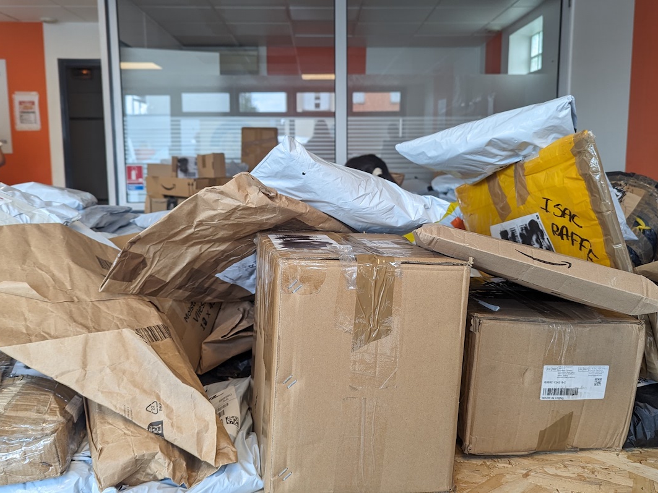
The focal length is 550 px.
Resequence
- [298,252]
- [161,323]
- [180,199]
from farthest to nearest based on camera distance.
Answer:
[180,199]
[161,323]
[298,252]

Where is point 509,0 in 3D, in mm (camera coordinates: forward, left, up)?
(3484, -1146, 1566)

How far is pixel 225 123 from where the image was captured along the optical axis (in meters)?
3.54

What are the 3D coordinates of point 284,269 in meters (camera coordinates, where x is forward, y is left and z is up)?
(0.84, 0.07, -0.03)

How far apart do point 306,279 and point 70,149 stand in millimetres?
5573

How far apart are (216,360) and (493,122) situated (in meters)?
0.85

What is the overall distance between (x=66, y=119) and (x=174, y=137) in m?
2.65

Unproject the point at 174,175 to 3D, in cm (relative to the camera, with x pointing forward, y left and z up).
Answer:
(345, 95, 44)

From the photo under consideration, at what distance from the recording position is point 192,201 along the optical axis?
1.03 m

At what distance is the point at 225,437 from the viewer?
3.26ft

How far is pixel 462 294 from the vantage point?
35.3 inches

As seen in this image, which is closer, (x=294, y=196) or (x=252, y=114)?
(x=294, y=196)

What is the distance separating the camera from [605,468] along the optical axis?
1.05 m

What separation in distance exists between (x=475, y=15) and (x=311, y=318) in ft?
10.7

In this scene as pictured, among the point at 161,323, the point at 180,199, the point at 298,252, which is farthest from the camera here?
the point at 180,199

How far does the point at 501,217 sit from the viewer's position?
129cm

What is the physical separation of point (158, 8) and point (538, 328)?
329 centimetres

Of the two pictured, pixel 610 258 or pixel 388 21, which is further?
pixel 388 21

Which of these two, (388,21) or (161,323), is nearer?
(161,323)

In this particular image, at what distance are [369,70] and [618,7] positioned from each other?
4.83 ft

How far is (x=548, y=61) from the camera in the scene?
3501mm

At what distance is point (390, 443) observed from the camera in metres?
0.92

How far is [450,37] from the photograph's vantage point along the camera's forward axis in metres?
3.53
